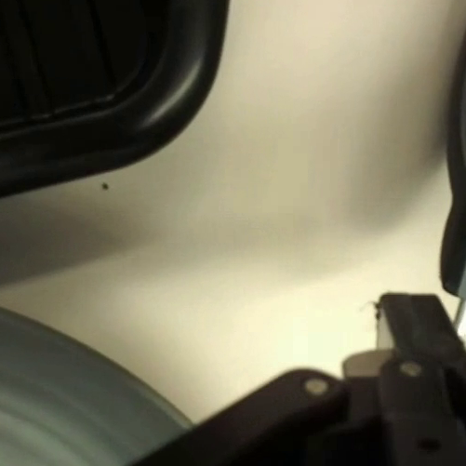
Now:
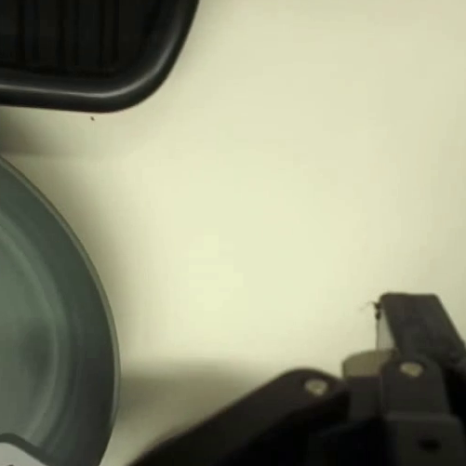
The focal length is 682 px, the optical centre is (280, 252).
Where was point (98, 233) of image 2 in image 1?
[166, 368]
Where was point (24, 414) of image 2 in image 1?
out of view
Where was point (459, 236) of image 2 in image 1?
out of view
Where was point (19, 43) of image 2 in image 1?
out of view
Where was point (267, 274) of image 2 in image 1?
hidden
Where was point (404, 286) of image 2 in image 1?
out of view
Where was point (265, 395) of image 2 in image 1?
on the gripper
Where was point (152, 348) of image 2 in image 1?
out of view
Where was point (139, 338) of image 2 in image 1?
out of view
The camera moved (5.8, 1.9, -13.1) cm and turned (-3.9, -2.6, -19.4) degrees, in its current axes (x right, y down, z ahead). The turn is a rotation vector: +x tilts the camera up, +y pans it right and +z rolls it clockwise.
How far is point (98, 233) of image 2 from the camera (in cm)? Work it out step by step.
Match in image 1: (166, 368)
Lens distortion: small
Without the rotation = (166, 368) rotated by (3.9, 2.6, 19.4) degrees = (174, 282)
Parallax in x = 174 − 98 = 76 px
Pixels from centre = 174 − 280 = -106 px
Depth = (focal length × move right − pixels from centre × move ahead) / parallax = (682 × 5.8 − (-106) × (-13.1)) / 76 = (3955.6 − 1388.6) / 76 = 2567 / 76 = 33.8 cm
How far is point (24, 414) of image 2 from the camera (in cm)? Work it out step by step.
Match in image 1: out of view, so can't triangulate
Depth ≈ 35.8 cm
